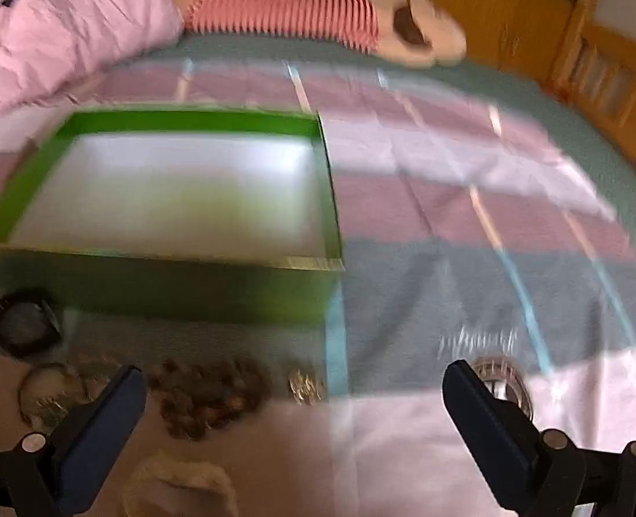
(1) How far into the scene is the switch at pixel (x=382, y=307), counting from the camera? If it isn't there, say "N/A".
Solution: N/A
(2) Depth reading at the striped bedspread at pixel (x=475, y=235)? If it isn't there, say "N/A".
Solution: The striped bedspread at pixel (x=475, y=235) sits 37.5 centimeters from the camera.
